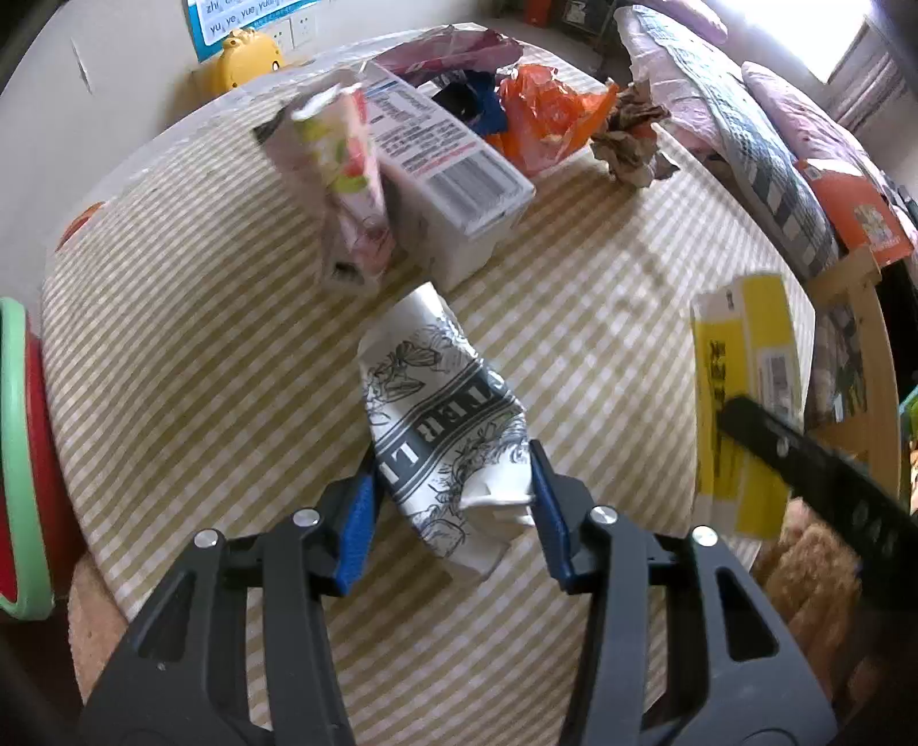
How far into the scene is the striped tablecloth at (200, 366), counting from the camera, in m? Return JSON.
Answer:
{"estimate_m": 0.128}
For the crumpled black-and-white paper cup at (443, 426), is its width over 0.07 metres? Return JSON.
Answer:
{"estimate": false}
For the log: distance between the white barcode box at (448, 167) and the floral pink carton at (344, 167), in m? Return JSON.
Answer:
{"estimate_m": 0.041}
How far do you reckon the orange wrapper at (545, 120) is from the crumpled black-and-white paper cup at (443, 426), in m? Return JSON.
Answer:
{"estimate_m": 0.158}
